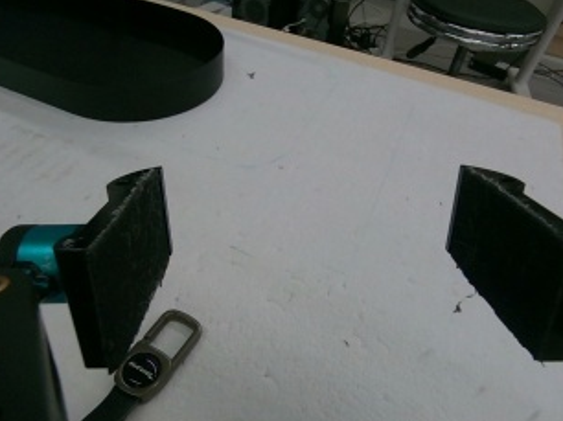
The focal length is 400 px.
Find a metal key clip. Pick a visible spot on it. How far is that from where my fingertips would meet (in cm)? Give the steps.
Where the fingertips would meet: pixel (308, 236), depth ≈ 11.2 cm
Metal key clip: pixel (146, 370), depth ≈ 16.8 cm
Ahead = object depth - fingertip depth = 16.8 - 11.2 = 5.6 cm
Right of the fingertips ≈ -6.4 cm
Down from the fingertips ≈ 6.0 cm
Total distance = √(ahead² + right² + down²) = √(5.6² + (-6.4)² + 6.0²) = 10.4 cm
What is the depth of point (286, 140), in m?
0.300
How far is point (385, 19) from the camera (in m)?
2.092
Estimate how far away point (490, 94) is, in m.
0.374
